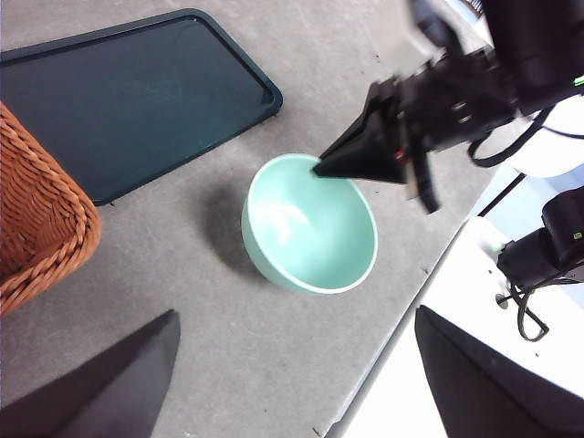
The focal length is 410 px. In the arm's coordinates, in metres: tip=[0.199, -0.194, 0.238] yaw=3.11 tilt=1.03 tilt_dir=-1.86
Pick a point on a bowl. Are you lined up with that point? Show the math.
Bowl: at (308, 230)
Spot straight below the gripper: (181, 432)
Error right in the image ≈ 0.089 m
Error up in the image ≈ 0.175 m
Image right, in the arm's axes = (cos(yaw), sin(yaw)) = (cos(3.11), sin(3.11)) = (-1.000, 0.032)
Image up, in the arm's axes = (-sin(yaw), cos(yaw)) = (-0.032, -1.000)
Move = error right × image right + error up × image up = 0.089 × (-1.000, 0.032) + 0.175 × (-0.032, -1.000) = (-0.095, -0.172) m
Goal = tip + move = (0.199, -0.194) + (-0.095, -0.172) = (0.104, -0.366) m
Length of the move = √((-0.095)² + (-0.172)²) = 0.196 m
Lined up (within 0.02 m)? 0.196 ≥ 0.02, so no
